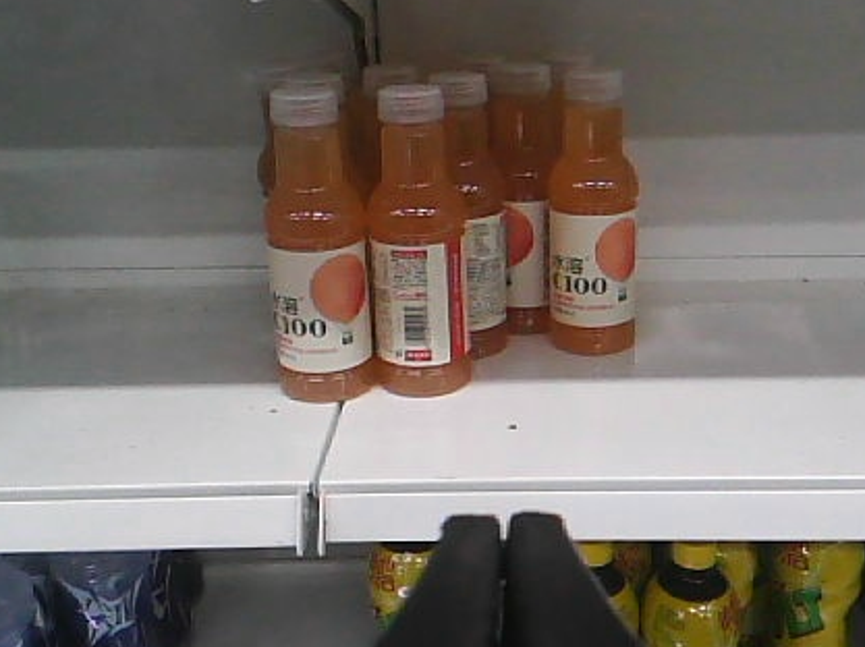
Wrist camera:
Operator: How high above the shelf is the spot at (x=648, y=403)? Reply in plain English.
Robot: Its height is 0 mm.
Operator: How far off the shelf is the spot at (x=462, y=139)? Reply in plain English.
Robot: It's 156 mm up.
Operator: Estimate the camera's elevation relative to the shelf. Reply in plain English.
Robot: The camera is at 304 mm.
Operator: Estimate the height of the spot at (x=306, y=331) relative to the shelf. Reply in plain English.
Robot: Its height is 50 mm.
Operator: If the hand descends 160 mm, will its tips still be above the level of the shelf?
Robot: yes
